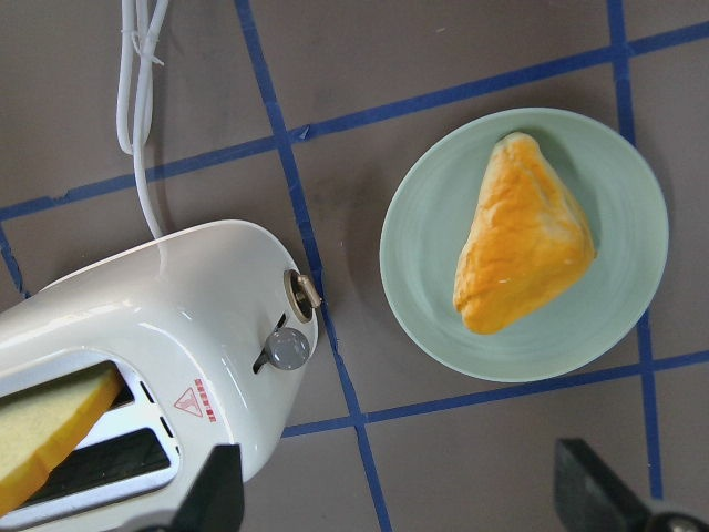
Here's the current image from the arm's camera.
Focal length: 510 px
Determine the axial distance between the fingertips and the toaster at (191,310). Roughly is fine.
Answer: 10 centimetres.
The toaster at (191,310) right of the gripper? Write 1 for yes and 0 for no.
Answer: 0
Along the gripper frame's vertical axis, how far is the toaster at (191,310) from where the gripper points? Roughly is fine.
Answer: 3 centimetres up.
